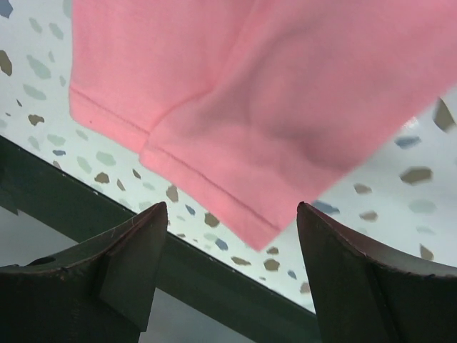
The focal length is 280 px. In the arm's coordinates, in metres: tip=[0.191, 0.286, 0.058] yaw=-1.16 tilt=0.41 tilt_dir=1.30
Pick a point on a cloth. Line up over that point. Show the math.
Cloth: at (251, 101)
Going straight down, the gripper lands at: (257, 157)
Offset right in the image ≈ -0.005 m
Offset up in the image ≈ 0.039 m
Image right, in the arm's axes = (cos(yaw), sin(yaw)) = (cos(-1.16), sin(-1.16)) = (0.399, -0.917)
Image up, in the arm's axes = (-sin(yaw), cos(yaw)) = (0.917, 0.399)
Move = offset right · image right + offset up · image up = -0.005 · (0.399, -0.917) + 0.039 · (0.917, 0.399) = (0.034, 0.020) m
Goal = tip + move = (0.191, 0.286) + (0.034, 0.020) = (0.225, 0.306) m
Length of the move = √(0.034² + 0.020²) = 0.039 m
Lined up already (within 0.02 m)? 0.039 ≥ 0.02, so no
